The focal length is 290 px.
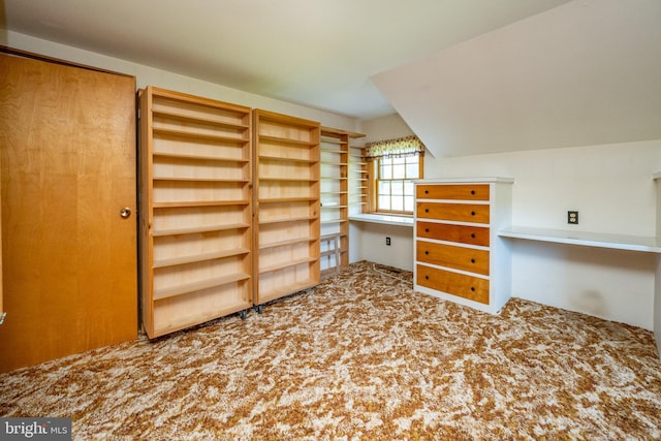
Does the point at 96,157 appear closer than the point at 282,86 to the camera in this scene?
Yes

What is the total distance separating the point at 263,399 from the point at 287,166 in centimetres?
231

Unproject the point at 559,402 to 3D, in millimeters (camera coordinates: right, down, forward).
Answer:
(1289, 1024, 1649)

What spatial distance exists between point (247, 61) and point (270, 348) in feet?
7.88

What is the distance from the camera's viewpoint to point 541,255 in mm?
3025

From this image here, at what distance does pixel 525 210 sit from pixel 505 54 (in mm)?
1638

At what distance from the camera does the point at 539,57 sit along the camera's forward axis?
2.13m

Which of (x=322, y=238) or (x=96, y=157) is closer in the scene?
(x=96, y=157)

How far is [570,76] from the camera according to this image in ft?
7.14

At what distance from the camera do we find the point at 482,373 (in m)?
1.91

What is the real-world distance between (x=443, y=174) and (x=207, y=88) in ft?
9.61

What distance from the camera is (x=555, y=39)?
77.8 inches

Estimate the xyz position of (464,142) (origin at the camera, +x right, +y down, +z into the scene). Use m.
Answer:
(1.51, -0.89, 3.31)

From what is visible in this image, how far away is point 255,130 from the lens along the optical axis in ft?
9.11

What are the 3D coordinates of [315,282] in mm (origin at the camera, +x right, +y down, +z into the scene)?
(-173, 718, 3391)

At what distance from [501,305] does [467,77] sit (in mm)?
2190

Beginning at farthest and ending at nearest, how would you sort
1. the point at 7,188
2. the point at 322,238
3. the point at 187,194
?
the point at 322,238
the point at 187,194
the point at 7,188

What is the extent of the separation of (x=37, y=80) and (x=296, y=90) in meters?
2.14

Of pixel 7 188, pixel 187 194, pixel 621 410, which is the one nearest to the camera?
pixel 621 410

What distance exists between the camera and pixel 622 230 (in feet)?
8.41

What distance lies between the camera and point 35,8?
1.82 metres

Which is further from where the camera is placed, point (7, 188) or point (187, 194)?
point (187, 194)

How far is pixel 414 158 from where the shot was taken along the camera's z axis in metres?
4.16
